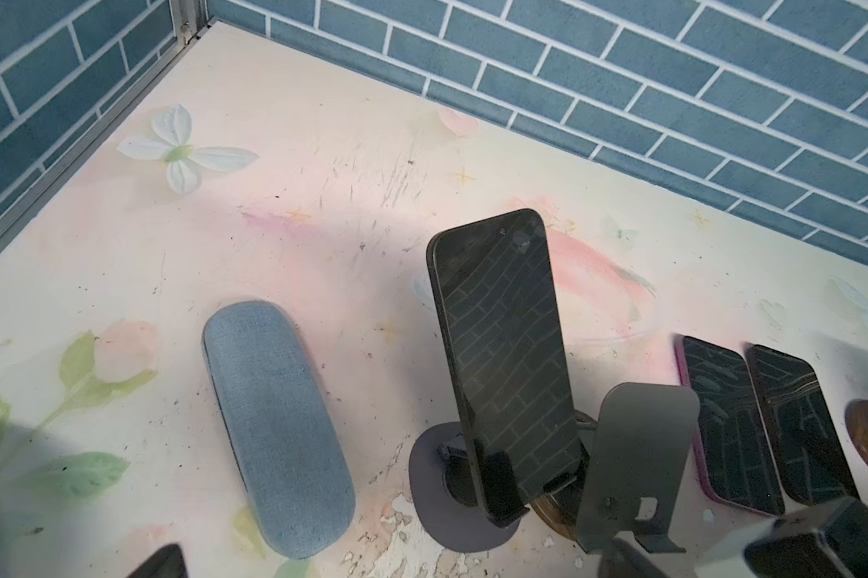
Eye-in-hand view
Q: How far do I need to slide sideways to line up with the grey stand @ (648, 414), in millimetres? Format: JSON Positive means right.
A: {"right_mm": 161}
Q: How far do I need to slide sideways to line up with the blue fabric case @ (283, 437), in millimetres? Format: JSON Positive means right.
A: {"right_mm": -62}
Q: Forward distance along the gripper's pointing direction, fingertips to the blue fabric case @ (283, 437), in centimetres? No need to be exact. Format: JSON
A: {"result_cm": 14}
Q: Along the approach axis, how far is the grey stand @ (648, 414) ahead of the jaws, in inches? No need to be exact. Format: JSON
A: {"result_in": 6}
